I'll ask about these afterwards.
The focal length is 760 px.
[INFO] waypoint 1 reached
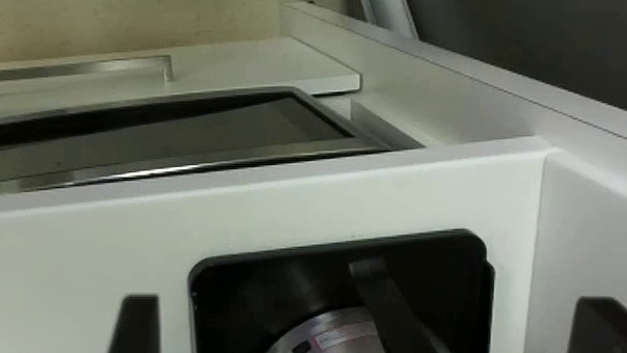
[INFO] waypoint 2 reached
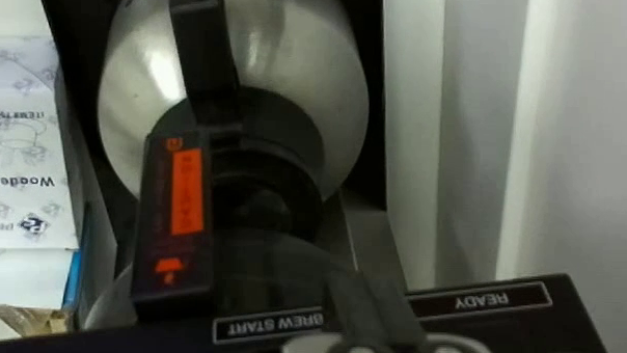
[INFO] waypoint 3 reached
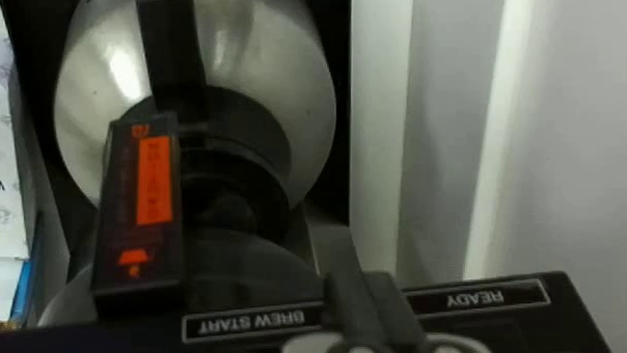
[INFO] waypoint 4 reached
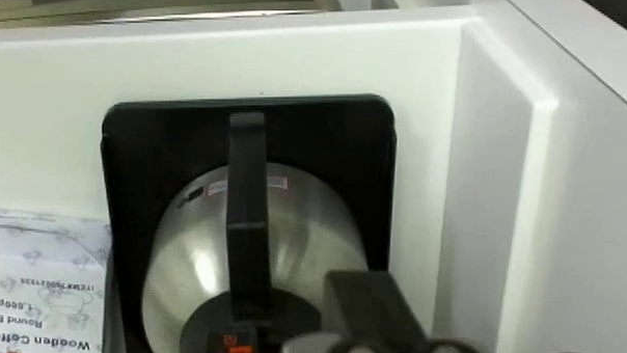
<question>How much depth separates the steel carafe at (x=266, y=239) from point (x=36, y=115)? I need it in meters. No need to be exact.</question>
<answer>by 0.13 meters</answer>
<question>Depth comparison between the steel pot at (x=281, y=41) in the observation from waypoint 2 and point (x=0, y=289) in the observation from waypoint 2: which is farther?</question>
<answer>Point (x=0, y=289) in the observation from waypoint 2.</answer>
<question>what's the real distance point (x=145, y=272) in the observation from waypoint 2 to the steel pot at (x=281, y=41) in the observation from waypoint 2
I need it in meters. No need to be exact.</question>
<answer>Estimated: 0.24 meters.</answer>
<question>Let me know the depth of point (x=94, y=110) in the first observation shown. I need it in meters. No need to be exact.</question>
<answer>It's roughly 0.84 meters from the lens.</answer>
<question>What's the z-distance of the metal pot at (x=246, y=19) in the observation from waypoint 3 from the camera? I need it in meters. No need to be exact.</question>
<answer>It's about 0.42 meters away.</answer>
